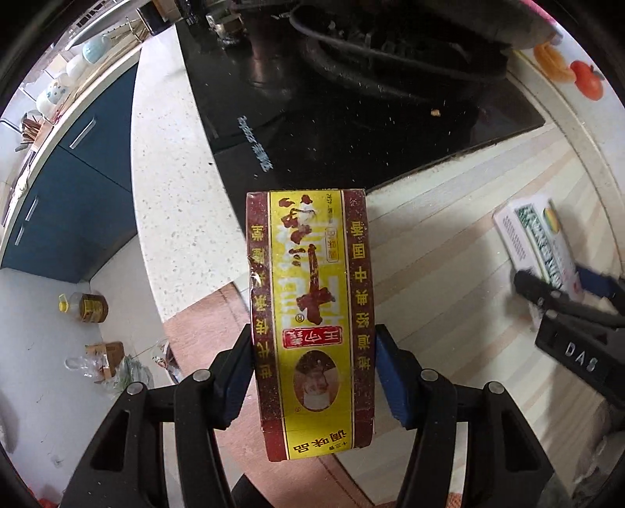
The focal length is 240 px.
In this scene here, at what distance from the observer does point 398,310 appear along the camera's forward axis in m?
0.15

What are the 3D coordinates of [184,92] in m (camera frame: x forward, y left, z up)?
(0.209, 0.163, 0.218)

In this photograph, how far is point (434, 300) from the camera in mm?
150

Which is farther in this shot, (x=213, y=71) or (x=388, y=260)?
(x=213, y=71)

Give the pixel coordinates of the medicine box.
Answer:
(535, 238)

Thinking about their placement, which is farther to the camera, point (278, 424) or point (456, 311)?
point (456, 311)

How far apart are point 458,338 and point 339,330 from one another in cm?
10.5

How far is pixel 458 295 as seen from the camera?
0.15 metres

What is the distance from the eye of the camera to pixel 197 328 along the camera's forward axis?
0.16 m

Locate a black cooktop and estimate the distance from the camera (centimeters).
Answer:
(352, 129), 17.4 centimeters

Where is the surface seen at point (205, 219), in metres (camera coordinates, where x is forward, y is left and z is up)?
(0.174, 0.086, 0.037)

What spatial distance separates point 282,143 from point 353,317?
149 millimetres

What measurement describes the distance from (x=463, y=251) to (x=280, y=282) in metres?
0.14

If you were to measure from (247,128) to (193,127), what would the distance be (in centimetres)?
7.0

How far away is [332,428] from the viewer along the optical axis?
96 millimetres

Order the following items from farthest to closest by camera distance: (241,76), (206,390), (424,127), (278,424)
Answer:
1. (241,76)
2. (424,127)
3. (278,424)
4. (206,390)

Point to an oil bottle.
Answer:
(88, 307)

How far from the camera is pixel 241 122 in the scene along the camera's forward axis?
0.18 meters

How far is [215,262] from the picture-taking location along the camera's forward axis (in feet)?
0.55

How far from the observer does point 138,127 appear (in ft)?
0.69
